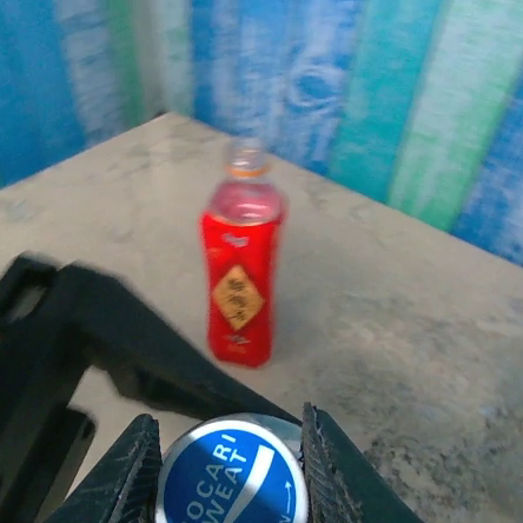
**Question:** A rope from the camera is just long enough to reach the red bottle near column 244, row 214. Would it reach the blue-topped white cap near column 231, row 494 too?
**Answer:** Yes

**Question:** A laser rangefinder at the camera fires one pulse that strikes both the red bottle near column 244, row 214 and the blue-topped white cap near column 231, row 494. Does the reflection off the red bottle near column 244, row 214 come back earlier?
**Answer:** No

